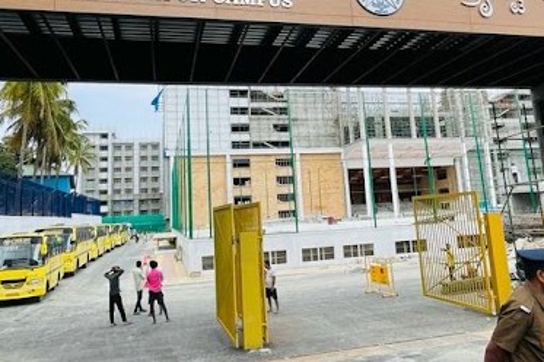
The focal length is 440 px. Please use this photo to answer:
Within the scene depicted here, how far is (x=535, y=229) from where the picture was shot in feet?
46.7

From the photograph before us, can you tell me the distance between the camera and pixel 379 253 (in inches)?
939

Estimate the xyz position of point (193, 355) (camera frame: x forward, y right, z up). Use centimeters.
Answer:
(824, -148, -324)

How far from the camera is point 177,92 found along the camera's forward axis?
5163cm

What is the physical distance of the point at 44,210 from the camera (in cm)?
2888

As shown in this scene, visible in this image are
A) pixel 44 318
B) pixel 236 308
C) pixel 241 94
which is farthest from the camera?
pixel 241 94

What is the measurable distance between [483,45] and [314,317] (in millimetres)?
7414

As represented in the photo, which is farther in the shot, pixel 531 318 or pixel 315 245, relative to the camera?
pixel 315 245

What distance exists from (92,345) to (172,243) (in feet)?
103

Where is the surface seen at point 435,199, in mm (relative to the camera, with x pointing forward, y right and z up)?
(12436, 4544, -503)

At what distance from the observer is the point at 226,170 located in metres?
45.4

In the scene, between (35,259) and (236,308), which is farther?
(35,259)

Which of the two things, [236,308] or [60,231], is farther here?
[60,231]

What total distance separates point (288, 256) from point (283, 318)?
11.0 meters

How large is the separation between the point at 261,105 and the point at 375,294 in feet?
145

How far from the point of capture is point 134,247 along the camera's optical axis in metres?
47.9

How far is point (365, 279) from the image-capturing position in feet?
58.4

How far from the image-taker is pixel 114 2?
7.05 meters

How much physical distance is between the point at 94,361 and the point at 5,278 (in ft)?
28.1

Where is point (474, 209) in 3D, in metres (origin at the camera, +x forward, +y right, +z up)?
(10.94, 4.95, -0.69)

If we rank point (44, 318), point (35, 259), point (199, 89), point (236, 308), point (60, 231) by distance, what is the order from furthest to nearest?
point (199, 89) → point (60, 231) → point (35, 259) → point (44, 318) → point (236, 308)

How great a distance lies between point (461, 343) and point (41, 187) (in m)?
27.1

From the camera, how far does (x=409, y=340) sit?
27.9ft
